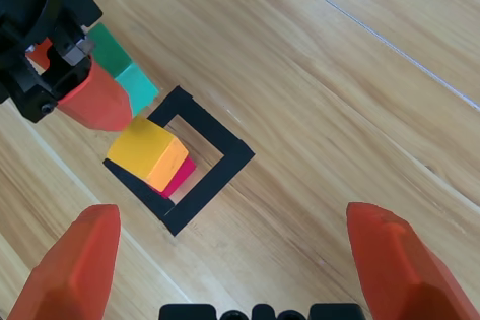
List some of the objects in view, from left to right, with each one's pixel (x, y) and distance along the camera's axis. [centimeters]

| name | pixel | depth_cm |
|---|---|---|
| green block | [108, 53] | 22.7 |
| yellow block | [144, 149] | 28.4 |
| pink block | [188, 167] | 34.7 |
| black square frame | [236, 153] | 35.7 |

